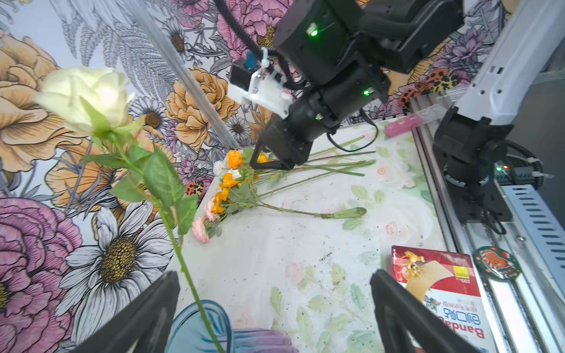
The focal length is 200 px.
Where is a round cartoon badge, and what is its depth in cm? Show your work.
Location: (495, 261)
Edges: (489, 276), (504, 250)
Size in pixels = sqrt((504 - 489)^2 + (276 - 250)^2) = 30 px
Actual size: about 4.8 cm
Distance from the camera = focal length * actual size / size in pixels = 200 * 4.8 / 30 = 32.0 cm
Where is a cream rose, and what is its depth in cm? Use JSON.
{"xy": [99, 86], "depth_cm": 18.5}
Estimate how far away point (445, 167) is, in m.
0.426
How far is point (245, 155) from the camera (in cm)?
76.4
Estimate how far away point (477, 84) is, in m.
0.305
